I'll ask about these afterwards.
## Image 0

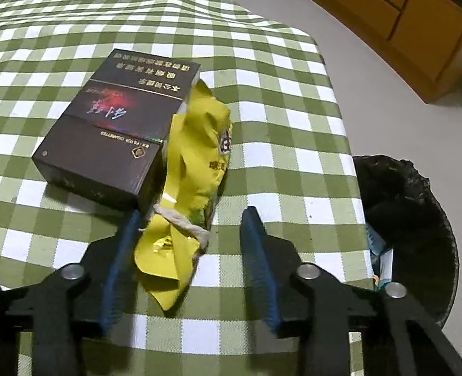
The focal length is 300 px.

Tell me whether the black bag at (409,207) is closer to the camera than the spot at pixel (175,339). No.
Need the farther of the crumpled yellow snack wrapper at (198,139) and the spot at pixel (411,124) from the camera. spot at pixel (411,124)
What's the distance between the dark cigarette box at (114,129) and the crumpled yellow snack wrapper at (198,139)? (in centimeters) 3.8
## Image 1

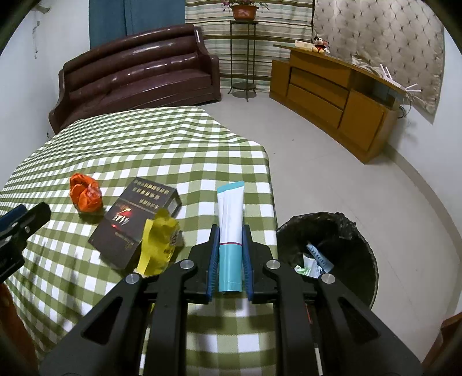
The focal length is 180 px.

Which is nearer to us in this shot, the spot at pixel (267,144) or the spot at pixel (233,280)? spot at pixel (233,280)
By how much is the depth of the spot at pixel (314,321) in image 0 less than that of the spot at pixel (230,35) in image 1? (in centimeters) 144.0
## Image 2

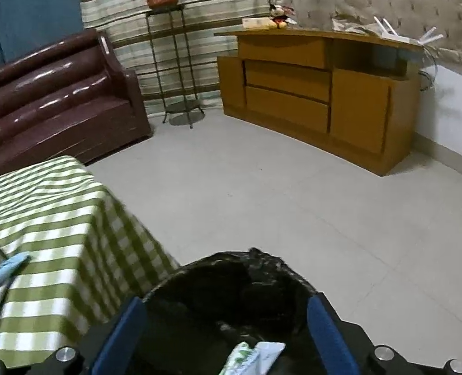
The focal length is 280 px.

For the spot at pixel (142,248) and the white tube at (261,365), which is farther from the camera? spot at pixel (142,248)
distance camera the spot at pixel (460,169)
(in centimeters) 125.0
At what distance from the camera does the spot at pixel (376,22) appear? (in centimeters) 126.9
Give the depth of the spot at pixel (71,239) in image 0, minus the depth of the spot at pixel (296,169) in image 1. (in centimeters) -93.1
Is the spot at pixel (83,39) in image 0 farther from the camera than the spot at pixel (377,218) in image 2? No.
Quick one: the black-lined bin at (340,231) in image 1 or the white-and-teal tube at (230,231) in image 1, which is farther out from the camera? black-lined bin
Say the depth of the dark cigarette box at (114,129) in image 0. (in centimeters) 12.3
